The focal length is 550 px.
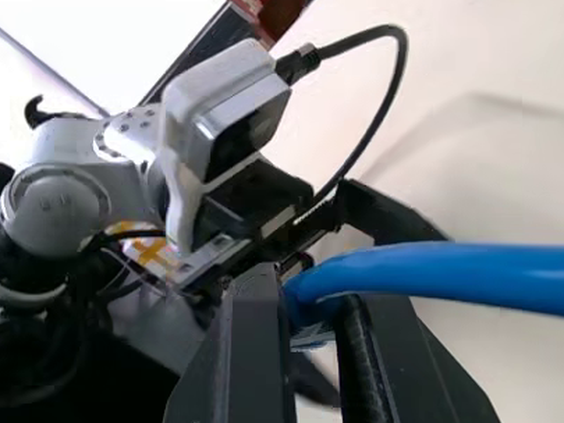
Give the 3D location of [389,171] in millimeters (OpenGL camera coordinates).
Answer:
(69, 26, -363)

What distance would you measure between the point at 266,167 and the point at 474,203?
120 millimetres

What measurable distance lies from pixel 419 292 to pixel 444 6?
16.50 inches

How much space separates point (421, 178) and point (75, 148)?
7.91 inches

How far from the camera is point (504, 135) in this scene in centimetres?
30.7

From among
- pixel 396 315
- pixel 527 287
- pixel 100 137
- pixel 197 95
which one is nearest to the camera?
pixel 527 287

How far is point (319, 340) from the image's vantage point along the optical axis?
91 mm

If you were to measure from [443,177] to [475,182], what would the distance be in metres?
0.02

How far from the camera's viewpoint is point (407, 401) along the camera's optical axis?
0.06 meters

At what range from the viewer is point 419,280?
0.208 ft

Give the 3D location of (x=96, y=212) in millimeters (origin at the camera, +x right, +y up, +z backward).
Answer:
(-103, 0, -302)

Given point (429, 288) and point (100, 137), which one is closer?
point (429, 288)

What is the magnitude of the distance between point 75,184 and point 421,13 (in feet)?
1.03

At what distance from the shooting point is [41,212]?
29.2 centimetres

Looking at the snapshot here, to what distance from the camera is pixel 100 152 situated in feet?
0.96

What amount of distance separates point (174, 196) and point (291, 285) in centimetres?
15.1

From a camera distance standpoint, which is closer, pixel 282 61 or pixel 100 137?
pixel 282 61

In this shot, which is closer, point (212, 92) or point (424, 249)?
point (424, 249)

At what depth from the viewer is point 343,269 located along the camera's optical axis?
7.6cm

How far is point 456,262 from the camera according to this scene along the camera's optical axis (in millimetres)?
61

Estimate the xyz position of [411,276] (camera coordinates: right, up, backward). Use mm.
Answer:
(15, -8, -64)

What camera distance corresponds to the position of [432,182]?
0.33 metres

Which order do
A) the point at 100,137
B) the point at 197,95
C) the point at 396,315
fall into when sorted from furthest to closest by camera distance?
the point at 100,137 → the point at 197,95 → the point at 396,315
